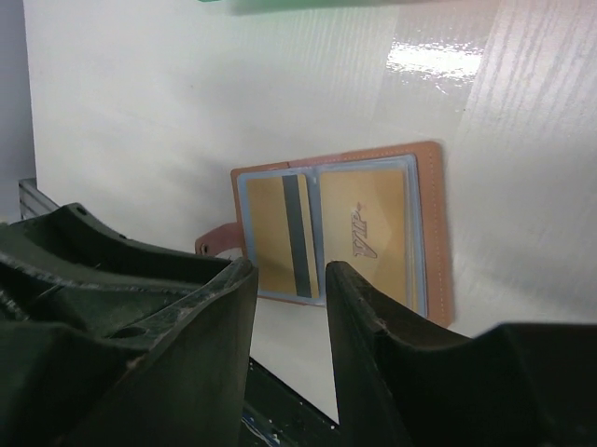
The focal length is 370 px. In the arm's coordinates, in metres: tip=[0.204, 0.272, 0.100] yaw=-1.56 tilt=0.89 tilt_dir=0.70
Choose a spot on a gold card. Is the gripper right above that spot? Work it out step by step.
Gold card: pixel (364, 204)
Going straight down, the gripper lands at: (378, 228)
Error right in the image: about -0.011 m
Error up in the image: about 0.013 m
Image right, in the arm's axes = (cos(yaw), sin(yaw)) = (cos(-1.56), sin(-1.56)) = (0.011, -1.000)
Image up, in the arm's axes = (-sin(yaw), cos(yaw)) = (1.000, 0.011)
Move = error right * image right + error up * image up = -0.011 * (0.011, -1.000) + 0.013 * (1.000, 0.011) = (0.013, 0.011) m
Goal = tip + move = (0.204, 0.272) + (0.013, 0.011) = (0.217, 0.283) m
Distance to move = sqrt(0.013^2 + 0.011^2) = 0.017 m
Lined up (within 0.02 m)? 0.017 < 0.02, so yes
